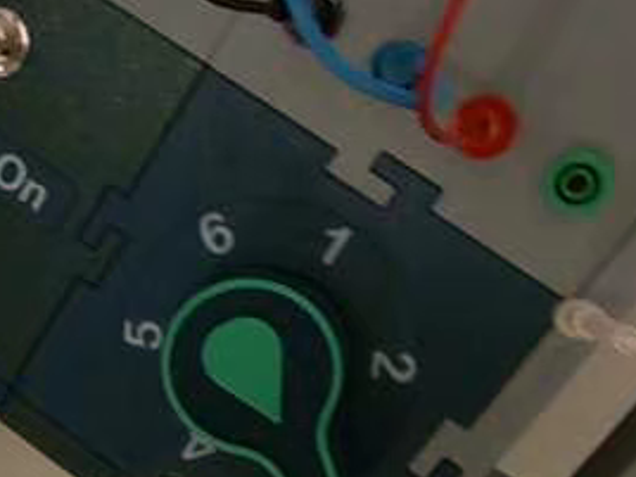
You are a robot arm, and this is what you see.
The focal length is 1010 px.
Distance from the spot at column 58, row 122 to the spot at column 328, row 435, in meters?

0.103 m

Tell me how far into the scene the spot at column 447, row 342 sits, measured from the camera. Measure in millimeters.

246 mm

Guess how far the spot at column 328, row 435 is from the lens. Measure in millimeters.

248 mm

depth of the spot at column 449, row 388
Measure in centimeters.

24.7 cm

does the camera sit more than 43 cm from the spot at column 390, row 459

no

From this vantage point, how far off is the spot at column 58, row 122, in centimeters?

25.2 cm

